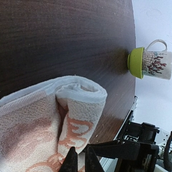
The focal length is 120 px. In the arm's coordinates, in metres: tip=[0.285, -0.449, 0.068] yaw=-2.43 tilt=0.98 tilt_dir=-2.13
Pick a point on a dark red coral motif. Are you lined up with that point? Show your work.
Dark red coral motif: at (156, 64)
Going straight down, the gripper lands at: (50, 136)
Offset right in the picture ≈ 0.318 m
Offset up in the picture ≈ 0.087 m
Picture right, in the arm's axes = (cos(yaw), sin(yaw)) = (cos(-2.43), sin(-2.43)) = (-0.757, -0.653)
Picture up, in the arm's axes = (-sin(yaw), cos(yaw)) = (0.653, -0.757)
Move = offset right × picture right + offset up × picture up = 0.318 × (-0.757, -0.653) + 0.087 × (0.653, -0.757) = (-0.184, -0.274) m
Goal = tip + move = (0.285, -0.449) + (-0.184, -0.274) = (0.101, -0.723) m
Length of the move = √((-0.184)² + (-0.274)²) = 0.330 m
Lined up (within 0.02 m)? 0.330 ≥ 0.02, so no
